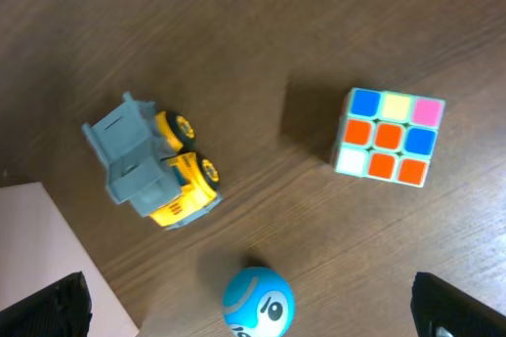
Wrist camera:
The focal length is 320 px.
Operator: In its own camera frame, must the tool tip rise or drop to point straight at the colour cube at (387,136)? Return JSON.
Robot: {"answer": "up"}
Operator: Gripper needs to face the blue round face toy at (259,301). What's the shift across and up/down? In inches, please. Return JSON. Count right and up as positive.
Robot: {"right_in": 0.5, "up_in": -4.3}
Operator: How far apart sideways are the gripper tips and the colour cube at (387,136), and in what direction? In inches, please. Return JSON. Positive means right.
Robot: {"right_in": 3.6}
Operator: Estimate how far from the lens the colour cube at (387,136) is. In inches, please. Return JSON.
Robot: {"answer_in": 7.9}
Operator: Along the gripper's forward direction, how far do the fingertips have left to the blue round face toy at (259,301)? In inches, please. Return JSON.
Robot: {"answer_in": 4.0}
